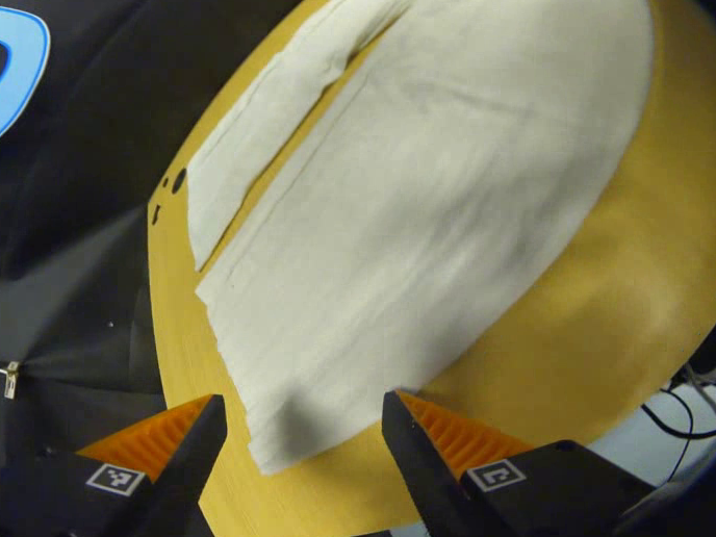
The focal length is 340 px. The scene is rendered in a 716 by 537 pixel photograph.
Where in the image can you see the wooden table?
(634, 306)

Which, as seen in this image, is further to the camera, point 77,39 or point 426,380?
point 77,39

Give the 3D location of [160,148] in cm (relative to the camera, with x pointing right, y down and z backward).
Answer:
(-39.7, -28.2, -55.4)

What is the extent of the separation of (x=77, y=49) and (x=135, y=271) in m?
0.563

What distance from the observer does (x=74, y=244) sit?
0.528 metres

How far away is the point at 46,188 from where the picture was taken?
16.48 inches

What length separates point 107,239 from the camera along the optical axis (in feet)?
1.911

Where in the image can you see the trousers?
[425,181]

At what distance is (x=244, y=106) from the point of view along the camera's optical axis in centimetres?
38.3

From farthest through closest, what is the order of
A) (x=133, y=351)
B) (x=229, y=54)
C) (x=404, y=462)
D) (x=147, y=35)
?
(x=133, y=351) → (x=229, y=54) → (x=147, y=35) → (x=404, y=462)

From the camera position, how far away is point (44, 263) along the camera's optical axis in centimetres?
48.3

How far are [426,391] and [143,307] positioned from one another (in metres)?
0.733

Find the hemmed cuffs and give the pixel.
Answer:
[280, 431]

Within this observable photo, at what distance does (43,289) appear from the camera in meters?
0.484

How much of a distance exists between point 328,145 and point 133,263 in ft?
2.066

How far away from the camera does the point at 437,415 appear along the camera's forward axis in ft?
0.395

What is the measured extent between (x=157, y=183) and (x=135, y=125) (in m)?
0.172

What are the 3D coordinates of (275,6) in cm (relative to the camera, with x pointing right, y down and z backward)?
(-13.1, -57.8, -44.2)

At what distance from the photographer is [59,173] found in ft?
1.385

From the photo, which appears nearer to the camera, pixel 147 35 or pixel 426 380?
pixel 426 380
